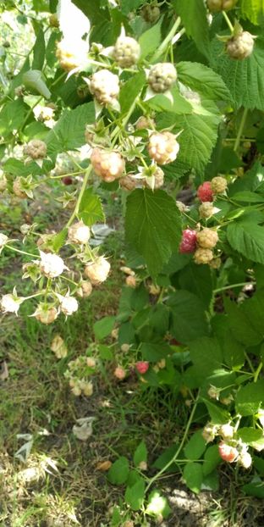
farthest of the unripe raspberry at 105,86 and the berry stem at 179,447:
the berry stem
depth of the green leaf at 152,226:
0.58 m
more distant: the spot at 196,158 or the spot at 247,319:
the spot at 247,319
